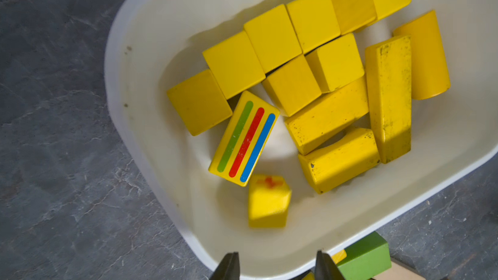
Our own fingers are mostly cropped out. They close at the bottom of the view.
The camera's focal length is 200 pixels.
- how far is the small yellow block at (268, 202) off the gripper centerline, left or right?
- left: 0.5 cm
- Range to the small yellow block at (268, 202)?
- 14.8 cm
